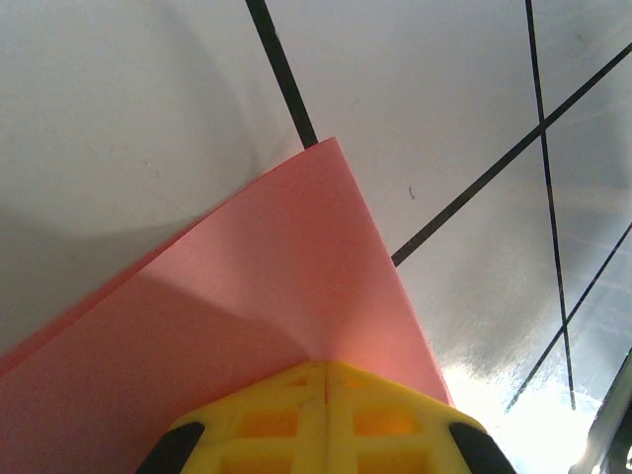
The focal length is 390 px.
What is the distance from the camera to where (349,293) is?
92 millimetres

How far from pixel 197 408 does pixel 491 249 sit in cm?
10.7

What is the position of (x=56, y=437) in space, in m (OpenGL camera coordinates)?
(-0.041, -0.031, -0.061)

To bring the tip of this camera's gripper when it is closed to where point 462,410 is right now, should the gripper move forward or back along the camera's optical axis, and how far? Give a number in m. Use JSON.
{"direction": "forward", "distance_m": 0.045}

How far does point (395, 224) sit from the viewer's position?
102 millimetres

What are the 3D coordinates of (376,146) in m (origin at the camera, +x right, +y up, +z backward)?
(0.015, 0.022, -0.094)

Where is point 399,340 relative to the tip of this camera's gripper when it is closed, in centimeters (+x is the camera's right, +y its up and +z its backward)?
(2.2, 0.7, -1.2)

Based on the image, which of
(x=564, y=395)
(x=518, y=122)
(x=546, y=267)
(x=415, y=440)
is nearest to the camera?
(x=415, y=440)

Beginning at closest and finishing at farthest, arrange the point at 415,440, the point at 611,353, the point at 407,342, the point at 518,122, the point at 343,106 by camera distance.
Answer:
the point at 415,440 < the point at 343,106 < the point at 407,342 < the point at 518,122 < the point at 611,353

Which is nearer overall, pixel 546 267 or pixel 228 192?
pixel 228 192

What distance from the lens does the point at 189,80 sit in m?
0.066

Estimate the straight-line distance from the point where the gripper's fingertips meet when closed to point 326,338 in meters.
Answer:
0.012

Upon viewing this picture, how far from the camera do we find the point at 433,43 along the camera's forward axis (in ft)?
0.331

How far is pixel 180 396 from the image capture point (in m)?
0.072

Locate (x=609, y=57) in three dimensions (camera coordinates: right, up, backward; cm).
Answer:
(13.2, 8.1, -17.2)

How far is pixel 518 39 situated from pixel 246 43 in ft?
0.329

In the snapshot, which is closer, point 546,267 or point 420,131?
point 420,131

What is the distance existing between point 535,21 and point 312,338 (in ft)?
0.422

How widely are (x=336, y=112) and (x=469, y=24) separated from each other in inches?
2.20

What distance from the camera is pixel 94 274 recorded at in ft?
0.201

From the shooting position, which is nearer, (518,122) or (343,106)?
(343,106)

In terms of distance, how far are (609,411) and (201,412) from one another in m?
0.290

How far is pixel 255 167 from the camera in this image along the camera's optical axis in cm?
7.6

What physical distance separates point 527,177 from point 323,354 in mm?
105

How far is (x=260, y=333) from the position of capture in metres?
0.079

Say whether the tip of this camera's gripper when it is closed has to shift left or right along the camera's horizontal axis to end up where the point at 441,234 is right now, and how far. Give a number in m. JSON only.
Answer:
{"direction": "right", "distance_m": 0.036}

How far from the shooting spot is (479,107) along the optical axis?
0.386ft
